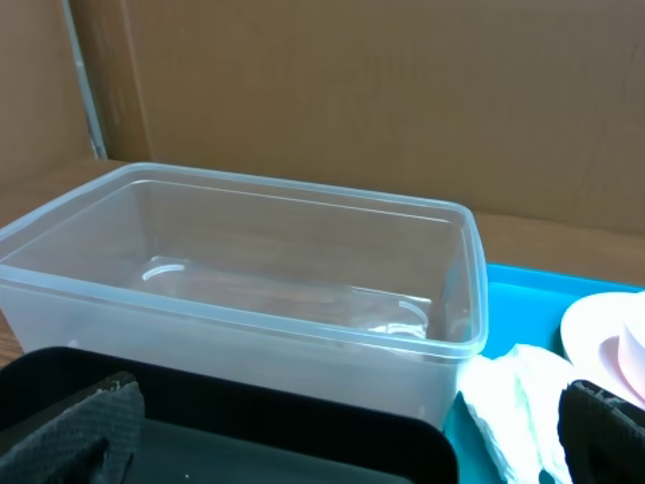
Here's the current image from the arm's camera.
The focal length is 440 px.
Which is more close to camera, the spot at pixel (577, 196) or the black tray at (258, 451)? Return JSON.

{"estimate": "black tray at (258, 451)"}

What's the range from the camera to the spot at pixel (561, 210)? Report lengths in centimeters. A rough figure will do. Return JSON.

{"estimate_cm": 56}

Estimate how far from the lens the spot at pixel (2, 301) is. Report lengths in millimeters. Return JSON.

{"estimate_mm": 280}

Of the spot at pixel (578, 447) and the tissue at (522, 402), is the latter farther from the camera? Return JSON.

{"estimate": true}

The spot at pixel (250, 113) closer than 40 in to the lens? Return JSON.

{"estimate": true}

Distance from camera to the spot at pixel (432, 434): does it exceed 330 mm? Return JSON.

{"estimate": false}

